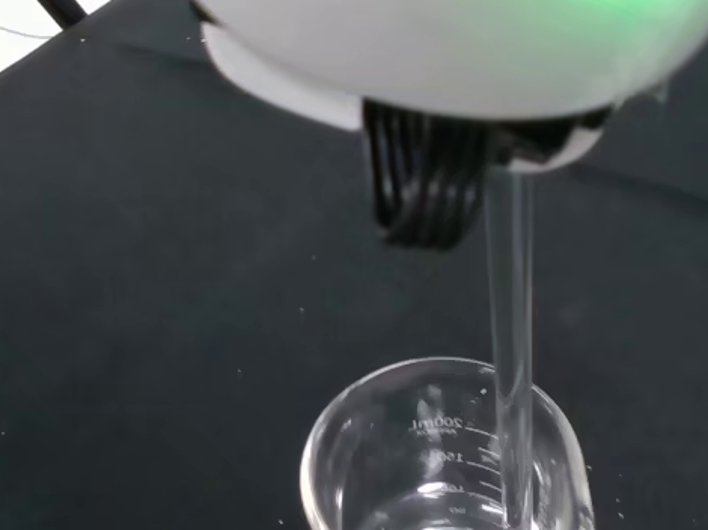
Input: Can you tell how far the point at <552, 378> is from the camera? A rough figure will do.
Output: 36 centimetres
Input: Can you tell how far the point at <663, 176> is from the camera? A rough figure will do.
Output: 43 centimetres
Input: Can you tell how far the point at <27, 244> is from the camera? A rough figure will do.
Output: 45 centimetres
